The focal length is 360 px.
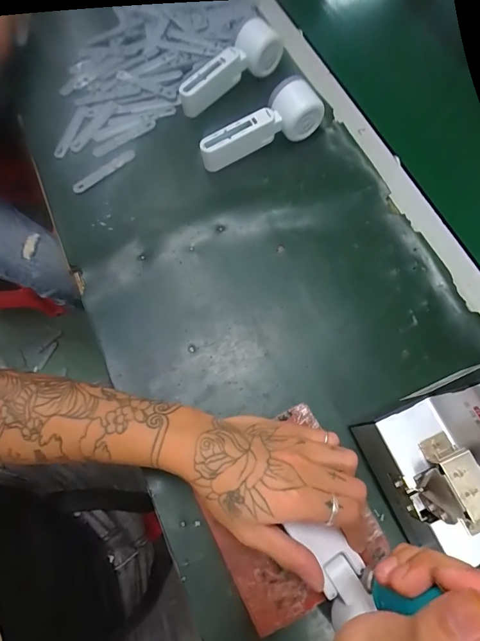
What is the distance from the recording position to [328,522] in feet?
0.86

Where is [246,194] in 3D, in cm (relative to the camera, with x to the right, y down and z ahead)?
(0.9, -16.3, 47.4)

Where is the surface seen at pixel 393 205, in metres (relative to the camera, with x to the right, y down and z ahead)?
(0.195, -0.145, 0.463)

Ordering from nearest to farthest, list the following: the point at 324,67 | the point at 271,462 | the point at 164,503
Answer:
the point at 271,462 < the point at 164,503 < the point at 324,67

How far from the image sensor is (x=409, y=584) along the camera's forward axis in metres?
0.20

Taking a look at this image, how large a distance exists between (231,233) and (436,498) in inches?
13.47

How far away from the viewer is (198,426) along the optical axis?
1.004 feet

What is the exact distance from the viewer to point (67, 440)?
1.012 feet

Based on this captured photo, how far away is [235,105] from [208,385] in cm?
45.6

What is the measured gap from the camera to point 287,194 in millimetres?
470

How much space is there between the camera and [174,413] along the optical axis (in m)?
0.31

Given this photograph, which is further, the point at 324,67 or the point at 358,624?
the point at 324,67

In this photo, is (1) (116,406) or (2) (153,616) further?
(2) (153,616)

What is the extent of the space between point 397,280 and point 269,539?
0.31 metres

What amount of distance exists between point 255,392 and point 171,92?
444 millimetres

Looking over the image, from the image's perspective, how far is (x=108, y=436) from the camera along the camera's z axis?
30.3 cm

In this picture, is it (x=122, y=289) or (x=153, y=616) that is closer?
(x=122, y=289)

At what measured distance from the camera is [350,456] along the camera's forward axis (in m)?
0.30

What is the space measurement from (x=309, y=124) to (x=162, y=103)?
0.701 feet

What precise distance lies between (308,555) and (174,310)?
0.889 ft

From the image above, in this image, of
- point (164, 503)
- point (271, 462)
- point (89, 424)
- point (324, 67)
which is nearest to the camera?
point (271, 462)

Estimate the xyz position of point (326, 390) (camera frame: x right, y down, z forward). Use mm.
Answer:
(93, 76, 395)

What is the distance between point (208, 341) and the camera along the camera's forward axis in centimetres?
40.9
